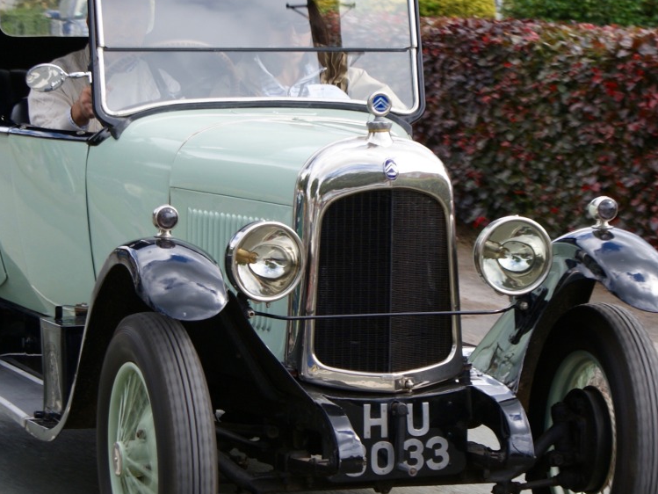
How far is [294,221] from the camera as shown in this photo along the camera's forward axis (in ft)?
14.8

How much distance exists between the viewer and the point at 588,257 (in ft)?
15.6

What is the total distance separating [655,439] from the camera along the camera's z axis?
4407 millimetres

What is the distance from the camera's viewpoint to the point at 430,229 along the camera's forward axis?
15.1 ft

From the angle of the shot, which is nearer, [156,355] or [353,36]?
[156,355]

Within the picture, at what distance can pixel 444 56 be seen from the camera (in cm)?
1147

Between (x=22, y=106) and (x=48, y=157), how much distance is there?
0.85m

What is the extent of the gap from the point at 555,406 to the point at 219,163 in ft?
4.53

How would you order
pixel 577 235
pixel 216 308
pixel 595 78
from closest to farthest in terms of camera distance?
pixel 216 308 < pixel 577 235 < pixel 595 78

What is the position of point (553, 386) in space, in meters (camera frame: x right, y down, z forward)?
(0.76, 0.47, 4.87)

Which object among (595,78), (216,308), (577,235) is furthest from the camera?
(595,78)

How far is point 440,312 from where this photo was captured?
183 inches

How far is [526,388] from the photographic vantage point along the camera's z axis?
16.1 feet

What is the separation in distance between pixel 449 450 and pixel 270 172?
3.47ft

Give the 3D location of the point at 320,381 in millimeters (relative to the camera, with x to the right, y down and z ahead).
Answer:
(-28, 428, 4556)

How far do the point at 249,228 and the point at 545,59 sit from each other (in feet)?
21.0

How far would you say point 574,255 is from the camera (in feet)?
15.9

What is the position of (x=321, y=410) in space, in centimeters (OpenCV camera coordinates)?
(-2, 49, 432)

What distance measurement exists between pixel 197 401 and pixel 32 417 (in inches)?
45.3

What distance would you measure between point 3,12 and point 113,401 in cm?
334

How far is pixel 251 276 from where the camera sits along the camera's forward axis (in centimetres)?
440

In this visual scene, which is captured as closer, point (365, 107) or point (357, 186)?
point (357, 186)
